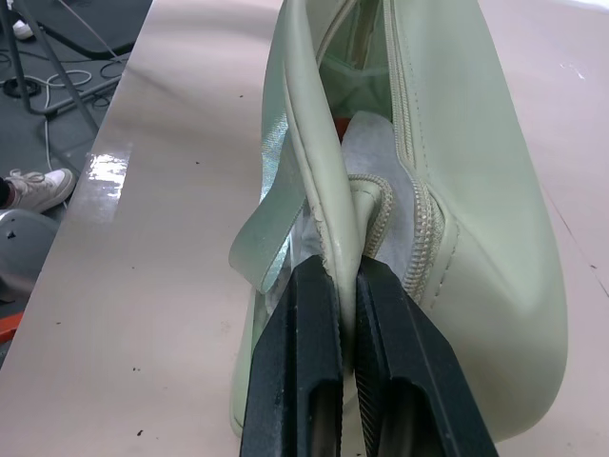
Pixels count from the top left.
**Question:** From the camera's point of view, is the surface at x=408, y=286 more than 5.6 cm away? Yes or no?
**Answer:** yes

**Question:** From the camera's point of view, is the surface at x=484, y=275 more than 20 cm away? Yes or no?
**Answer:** no

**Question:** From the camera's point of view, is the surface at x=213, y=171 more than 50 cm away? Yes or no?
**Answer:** no

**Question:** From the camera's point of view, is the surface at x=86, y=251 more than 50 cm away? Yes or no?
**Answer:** no

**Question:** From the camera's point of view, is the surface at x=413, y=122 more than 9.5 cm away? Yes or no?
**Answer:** yes

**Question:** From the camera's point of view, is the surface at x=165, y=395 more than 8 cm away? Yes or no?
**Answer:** yes

